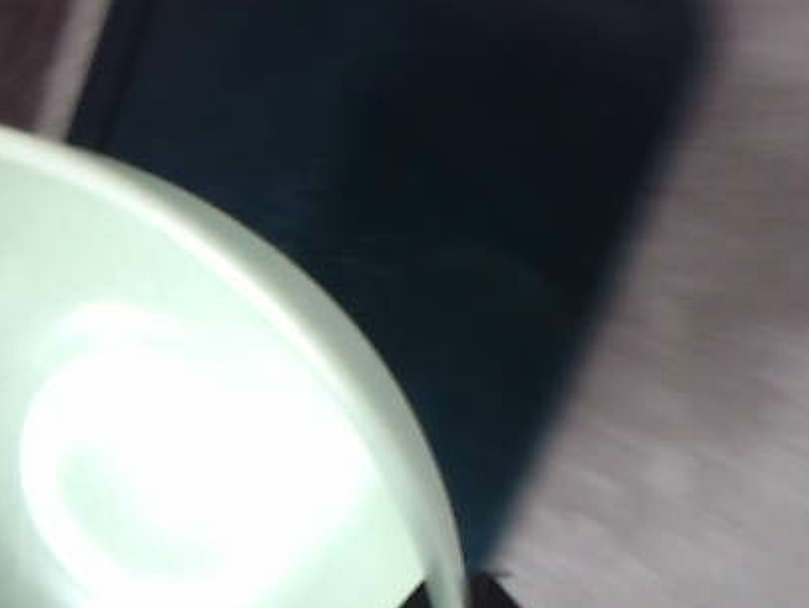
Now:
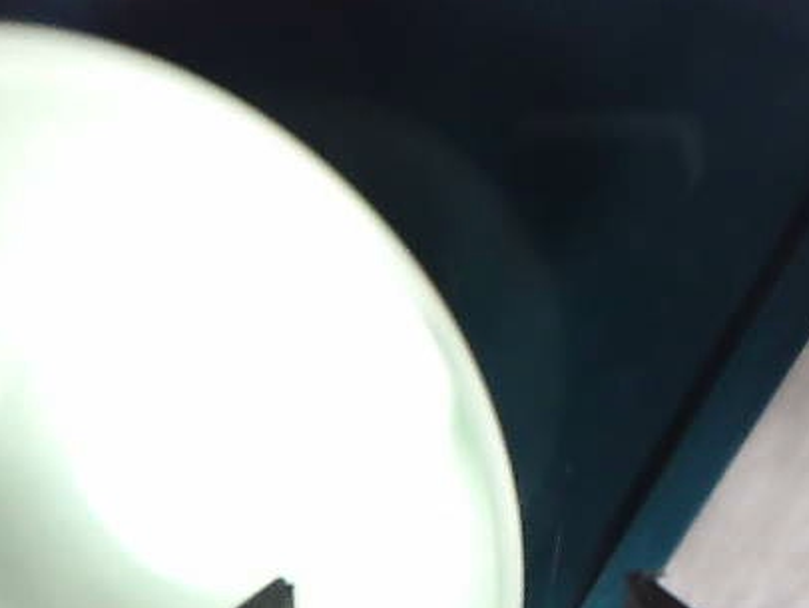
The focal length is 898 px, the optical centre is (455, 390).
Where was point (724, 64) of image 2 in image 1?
[550, 68]
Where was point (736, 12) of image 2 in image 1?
[554, 34]
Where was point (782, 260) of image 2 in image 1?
[600, 192]
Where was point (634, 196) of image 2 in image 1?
[501, 157]
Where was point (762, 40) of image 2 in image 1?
[572, 51]
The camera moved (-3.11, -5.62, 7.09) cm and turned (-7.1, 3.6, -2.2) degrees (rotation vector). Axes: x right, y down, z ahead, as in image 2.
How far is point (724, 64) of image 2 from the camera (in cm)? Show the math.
Match in image 1: (550, 68)
Lens distortion: small
Without the rotation = (550, 68) rotated by (7.1, -3.6, 2.2) degrees = (512, -59)
Disparity in x = 512 - 724 = -212 px
Pixels from centre = 512 - 455 = 57 px
Depth = (focal length * move right - pixels from centre * move ahead) / disparity = (898 * (-3.11) - 57 * 7.09) / (-212) = (-2792.78 - 404.13) / (-212) = -3196.91 / (-212) = 15.1 cm
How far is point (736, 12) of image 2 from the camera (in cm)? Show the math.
Match in image 1: (554, 34)
Lens distortion: small
Without the rotation = (554, 34) rotated by (7.1, -3.6, 2.2) degrees = (518, -96)
Disparity in x = 518 - 736 = -218 px
Pixels from centre = 518 - 455 = 63 px
Depth = (focal length * move right - pixels from centre * move ahead) / disparity = (898 * (-3.11) - 63 * 7.09) / (-218) = (-2792.78 - 446.67) / (-218) = -3239.45 / (-218) = 14.9 cm
